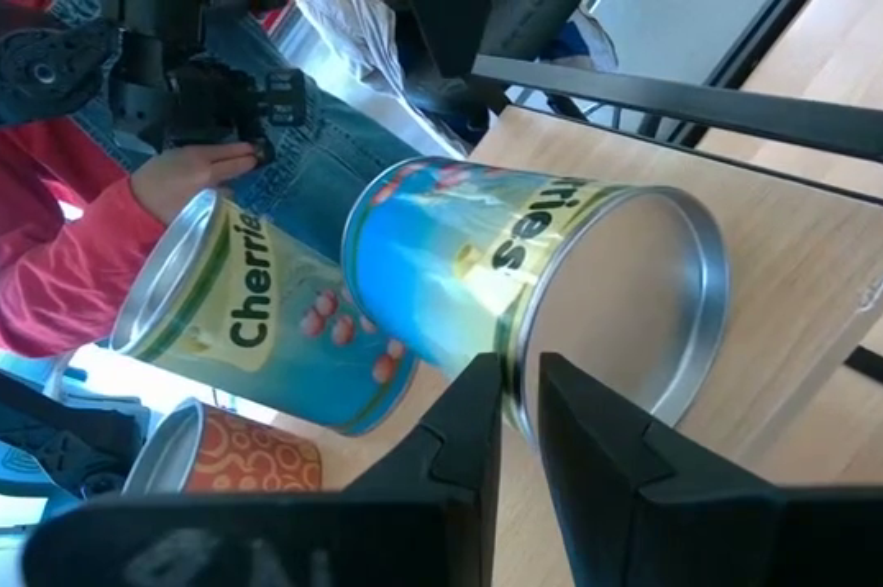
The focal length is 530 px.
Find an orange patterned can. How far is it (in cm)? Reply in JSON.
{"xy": [214, 453], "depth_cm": 20.5}
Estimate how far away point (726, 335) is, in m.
0.140
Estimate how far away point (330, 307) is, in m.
0.202
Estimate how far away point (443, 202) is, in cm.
14.2
